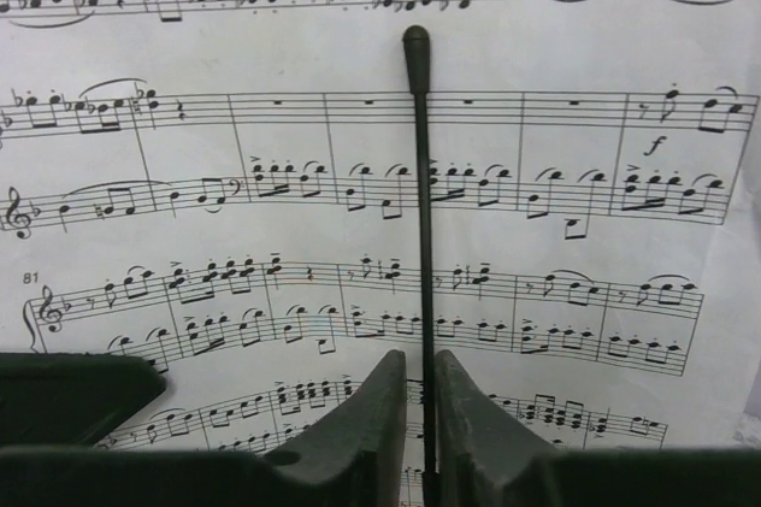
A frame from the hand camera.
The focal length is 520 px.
What's the camera depth reading for the page seen at (163, 192) (centimetres)? Just the number. 14.0
lateral delta fingertips to the page seen at (163, 192)
Measure in centimetres. 6.9 left
